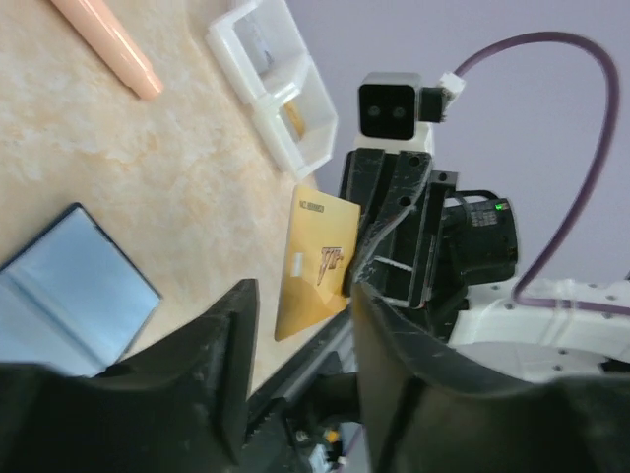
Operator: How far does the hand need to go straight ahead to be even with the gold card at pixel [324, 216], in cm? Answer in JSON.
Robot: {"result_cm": 3.6}
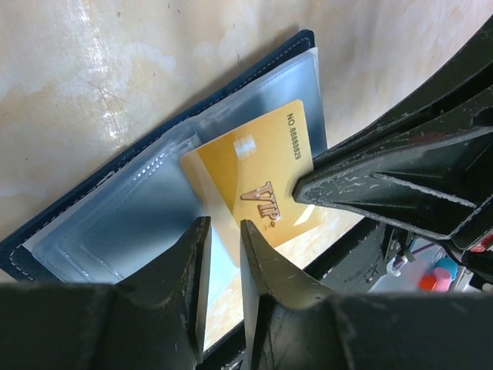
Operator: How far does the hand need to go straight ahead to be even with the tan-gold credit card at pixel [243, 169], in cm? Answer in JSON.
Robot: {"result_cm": 1.6}
